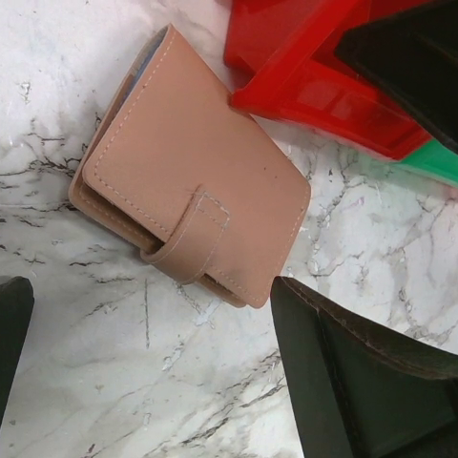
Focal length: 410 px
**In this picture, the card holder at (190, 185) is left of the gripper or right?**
right

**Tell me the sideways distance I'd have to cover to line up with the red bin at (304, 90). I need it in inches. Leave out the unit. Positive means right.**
2.4

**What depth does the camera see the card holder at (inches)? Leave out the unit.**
6.2

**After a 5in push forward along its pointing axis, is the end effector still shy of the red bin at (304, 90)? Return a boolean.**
false

